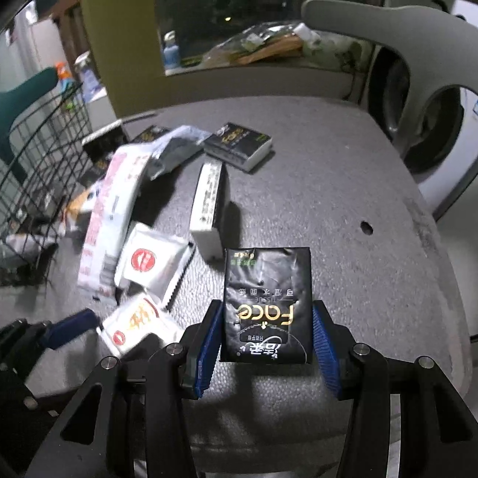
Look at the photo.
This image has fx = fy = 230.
Question: Quick check: width of the black tissue pack located at (268, 284)?
Answer: 4.5 cm

Question: Could you check which is nearer to the camera, the black tissue pack located at (268, 284) or the white snack pack located at (154, 259)?
Answer: the black tissue pack

